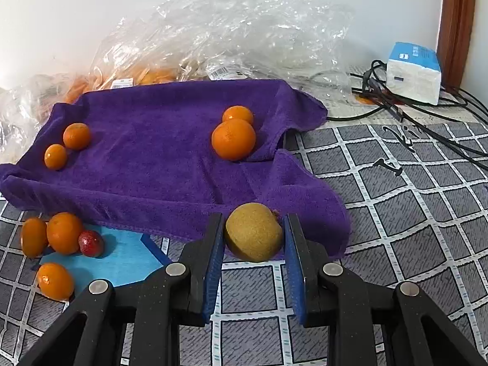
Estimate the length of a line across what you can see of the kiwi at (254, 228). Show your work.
Real size ≈ 2.6 cm
Edges: (254, 202), (254, 262)
Size in pixels = 262 - 202 = 60 px
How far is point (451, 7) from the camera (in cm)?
33.6
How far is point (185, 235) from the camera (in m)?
0.18
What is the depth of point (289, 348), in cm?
12.2
